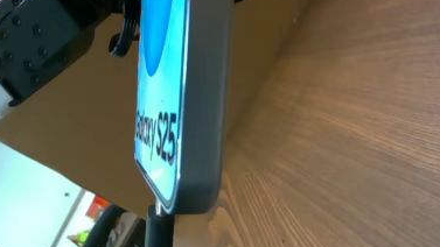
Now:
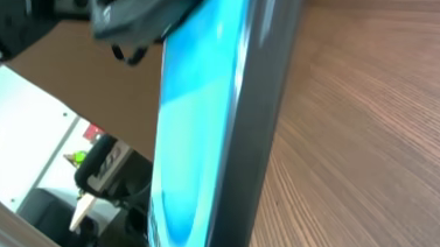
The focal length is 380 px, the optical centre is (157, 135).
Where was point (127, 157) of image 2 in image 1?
[132, 230]
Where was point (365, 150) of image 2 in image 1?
[360, 172]
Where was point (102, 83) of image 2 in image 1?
[99, 150]
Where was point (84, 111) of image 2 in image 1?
[83, 180]
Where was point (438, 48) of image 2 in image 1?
[408, 68]
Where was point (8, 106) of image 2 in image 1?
[9, 191]
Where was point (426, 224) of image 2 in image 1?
[431, 229]
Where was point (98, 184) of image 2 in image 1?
out of view
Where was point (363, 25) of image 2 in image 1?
[338, 62]
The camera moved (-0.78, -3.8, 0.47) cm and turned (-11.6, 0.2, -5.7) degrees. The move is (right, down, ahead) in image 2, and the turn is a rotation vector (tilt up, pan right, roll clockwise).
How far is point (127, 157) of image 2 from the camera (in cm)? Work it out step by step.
Match in image 1: (132, 230)
Lens distortion: small
With the camera's turn undone = (132, 230) rotated by (11.6, -0.2, 5.7) degrees = (126, 148)
Disparity in y = 148 − 157 = -9 px, too small to triangulate
Estimated depth ≈ 194.0 cm
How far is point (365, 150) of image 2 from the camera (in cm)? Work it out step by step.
Match in image 1: (360, 172)
Lens distortion: small
With the camera's turn undone = (360, 172) rotated by (11.6, -0.2, 5.7) degrees = (357, 115)
Disparity in y = 115 − 150 = -35 px
Pixels from centre = 115 − 135 = -20 px
Depth = (focal length × move down − pixels from centre × move ahead) / disparity = (380 × (-3.8) − (-20) × 0.47) / (-35) = (-1444 − (-9.4)) / (-35) = -1434.6 / (-35) = 41.0 cm
